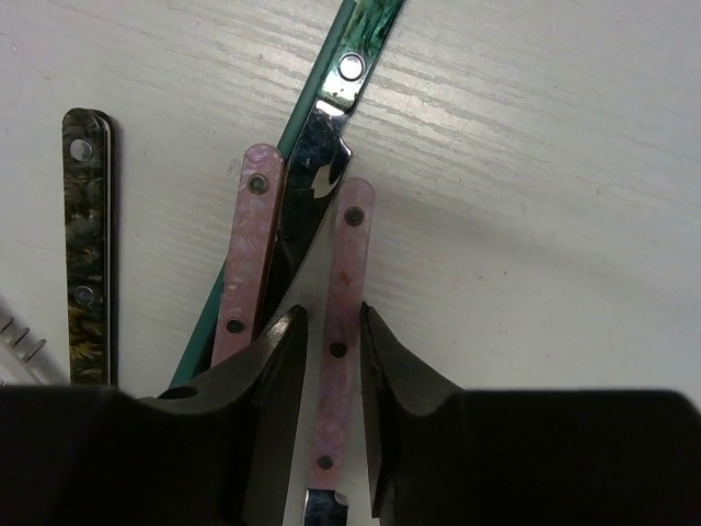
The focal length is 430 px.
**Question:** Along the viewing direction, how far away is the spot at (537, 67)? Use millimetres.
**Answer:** 131 millimetres

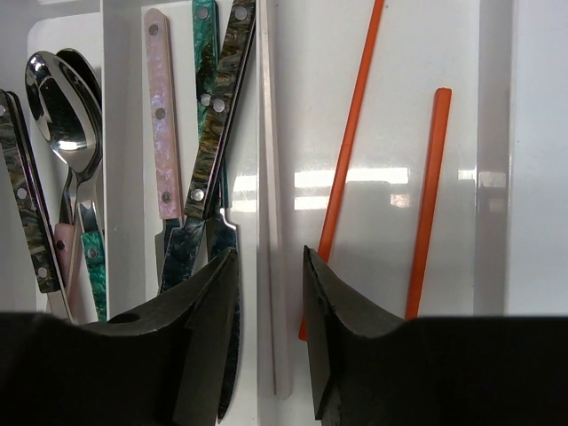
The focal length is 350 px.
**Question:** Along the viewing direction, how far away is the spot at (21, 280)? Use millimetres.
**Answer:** 215 millimetres

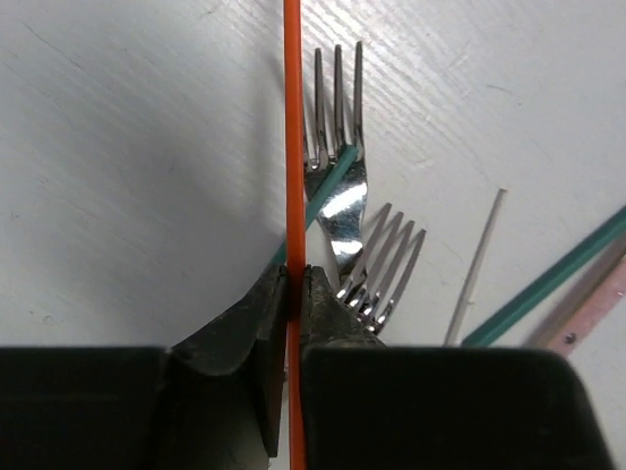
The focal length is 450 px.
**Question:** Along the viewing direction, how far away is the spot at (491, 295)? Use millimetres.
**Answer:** 197 millimetres

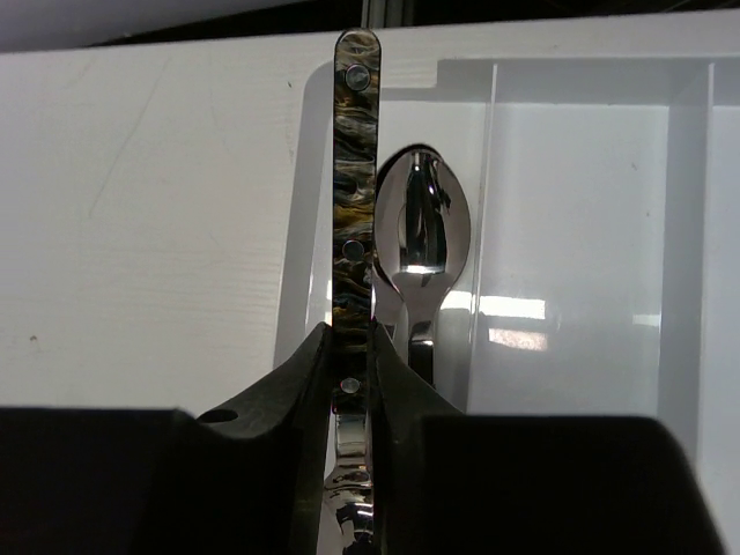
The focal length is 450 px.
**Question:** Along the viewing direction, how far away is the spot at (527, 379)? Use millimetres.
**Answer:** 196 millimetres

